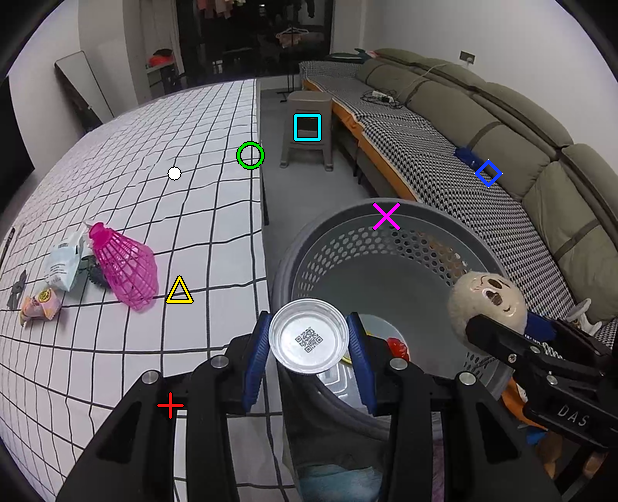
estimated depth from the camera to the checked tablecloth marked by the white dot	272 millimeters
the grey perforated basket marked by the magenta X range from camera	288 millimeters
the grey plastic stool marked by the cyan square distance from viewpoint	1402 millimeters
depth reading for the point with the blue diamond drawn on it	907 millimeters
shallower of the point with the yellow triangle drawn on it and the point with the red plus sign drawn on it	The point with the red plus sign drawn on it
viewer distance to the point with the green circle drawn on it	293 millimeters
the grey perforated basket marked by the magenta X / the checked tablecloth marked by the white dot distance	291 millimeters
